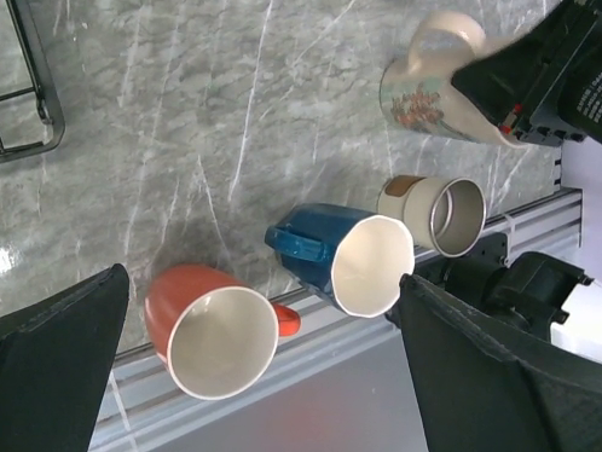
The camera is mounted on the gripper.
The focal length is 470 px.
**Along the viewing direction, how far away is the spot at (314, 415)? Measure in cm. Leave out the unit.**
51.3

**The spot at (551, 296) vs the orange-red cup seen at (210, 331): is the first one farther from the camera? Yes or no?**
yes

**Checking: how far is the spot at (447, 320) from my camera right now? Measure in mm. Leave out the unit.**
108

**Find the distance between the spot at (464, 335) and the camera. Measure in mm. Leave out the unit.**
98

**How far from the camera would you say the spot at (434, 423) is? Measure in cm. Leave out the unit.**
11.6

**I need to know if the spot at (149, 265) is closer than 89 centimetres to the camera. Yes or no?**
yes

